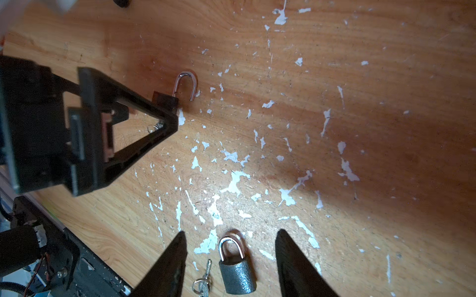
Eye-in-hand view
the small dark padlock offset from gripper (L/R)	right 4 mm
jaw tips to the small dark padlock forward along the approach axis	33 mm
